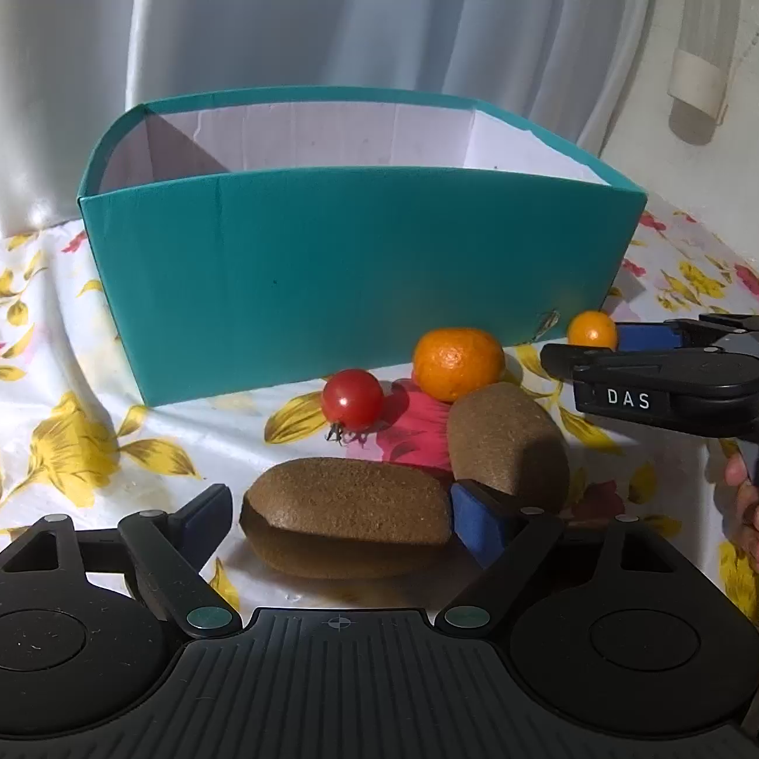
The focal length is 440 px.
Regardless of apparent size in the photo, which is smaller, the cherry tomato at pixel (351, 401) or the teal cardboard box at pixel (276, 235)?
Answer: cherry tomato
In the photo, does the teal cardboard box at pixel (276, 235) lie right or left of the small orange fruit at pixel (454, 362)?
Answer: left
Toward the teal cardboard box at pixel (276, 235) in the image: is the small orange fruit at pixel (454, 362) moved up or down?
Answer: up
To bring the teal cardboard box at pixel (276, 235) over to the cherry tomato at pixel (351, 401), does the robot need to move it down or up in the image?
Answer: down
